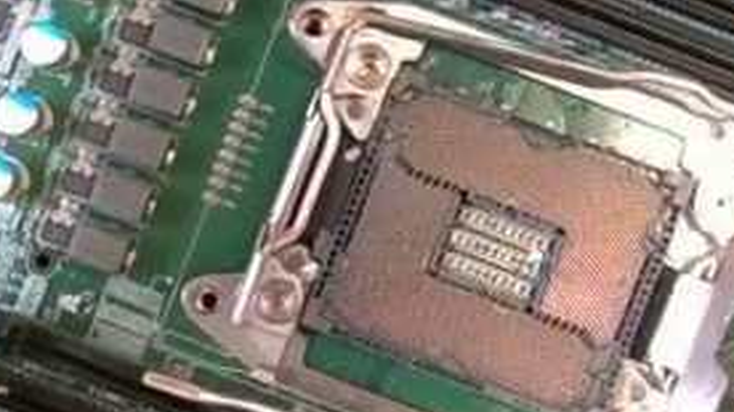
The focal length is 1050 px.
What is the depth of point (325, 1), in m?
0.195
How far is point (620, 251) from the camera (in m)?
0.195
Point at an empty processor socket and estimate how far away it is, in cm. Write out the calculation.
Position in the image: (480, 237)
Edge pixels: (354, 202), (645, 305)
Span in pixels = sqrt((645 - 354)**2 + (305 - 202)**2) = 309 px
Actual span ~ 5.7 cm
Depth = focal length * actual span / span in pixels = 1050 * 5.7 / 309 = 19.4 cm
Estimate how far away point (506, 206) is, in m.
0.195
